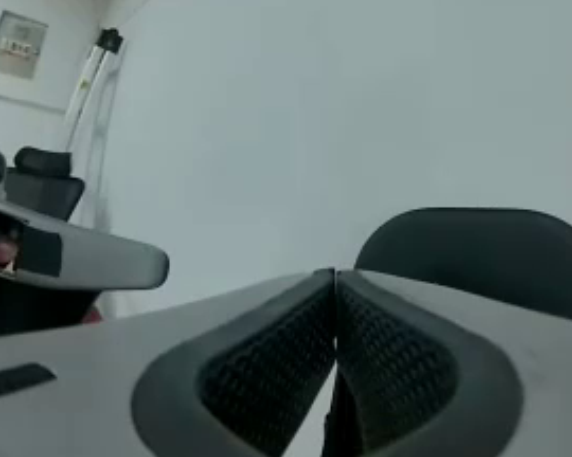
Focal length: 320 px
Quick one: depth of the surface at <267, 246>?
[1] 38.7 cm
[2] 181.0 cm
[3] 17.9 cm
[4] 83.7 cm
[4] 83.7 cm
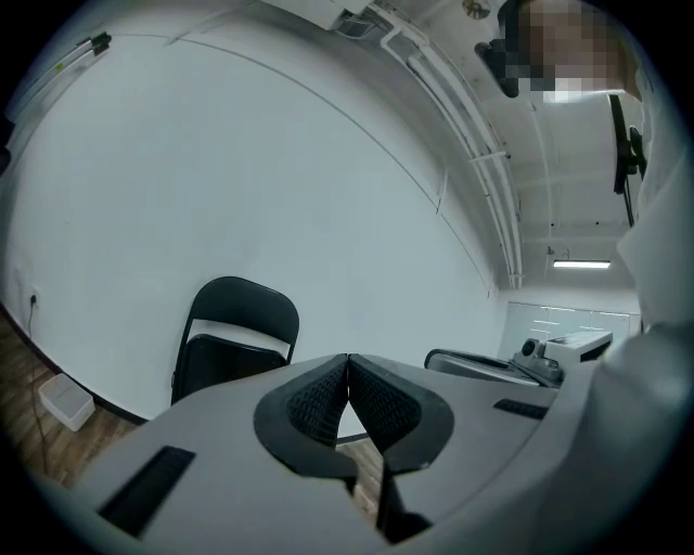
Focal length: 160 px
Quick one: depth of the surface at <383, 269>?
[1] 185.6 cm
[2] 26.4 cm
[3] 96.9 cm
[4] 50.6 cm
[3] 96.9 cm
